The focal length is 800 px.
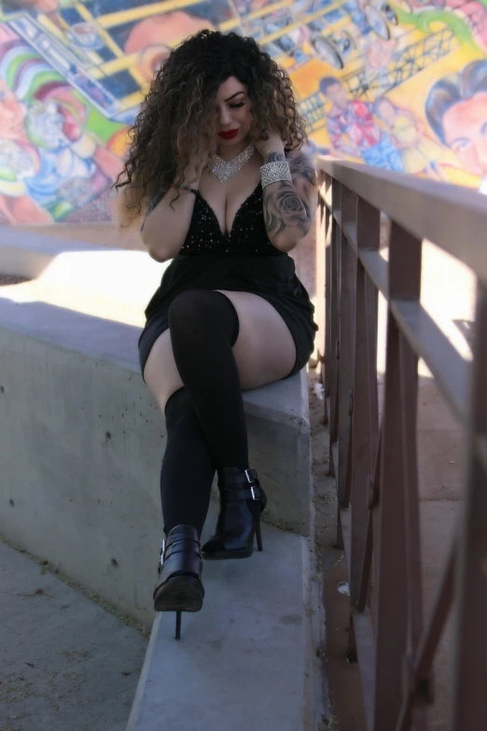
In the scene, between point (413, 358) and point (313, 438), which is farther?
point (313, 438)

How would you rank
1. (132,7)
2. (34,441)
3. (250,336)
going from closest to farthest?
(250,336) < (34,441) < (132,7)

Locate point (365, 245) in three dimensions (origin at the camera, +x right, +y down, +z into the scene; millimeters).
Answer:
(254, -251, 1677)

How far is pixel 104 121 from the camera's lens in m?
9.70

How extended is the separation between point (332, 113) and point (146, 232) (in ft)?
26.4

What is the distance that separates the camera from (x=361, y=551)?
70.6 inches

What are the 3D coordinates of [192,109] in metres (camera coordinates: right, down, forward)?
(-0.14, -0.69, 2.16)

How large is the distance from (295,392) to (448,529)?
29.1 inches

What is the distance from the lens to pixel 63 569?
3213mm

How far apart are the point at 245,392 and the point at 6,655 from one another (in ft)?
4.36

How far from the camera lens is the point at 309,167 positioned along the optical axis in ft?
7.74

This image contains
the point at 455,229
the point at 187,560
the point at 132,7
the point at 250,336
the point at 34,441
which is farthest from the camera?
the point at 132,7

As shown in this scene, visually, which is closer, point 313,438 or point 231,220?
point 231,220

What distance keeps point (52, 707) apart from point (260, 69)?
6.50 feet

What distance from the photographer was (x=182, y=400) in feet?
6.14

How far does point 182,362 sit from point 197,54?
971mm

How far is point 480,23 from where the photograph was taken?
9.38 metres

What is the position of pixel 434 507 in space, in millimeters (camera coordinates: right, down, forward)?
(632, 470, 2660)

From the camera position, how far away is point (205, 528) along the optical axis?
6.72ft

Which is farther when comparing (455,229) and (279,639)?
(279,639)

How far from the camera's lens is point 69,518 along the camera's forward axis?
3080 mm

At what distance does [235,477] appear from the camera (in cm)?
181

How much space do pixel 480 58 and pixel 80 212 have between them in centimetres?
512
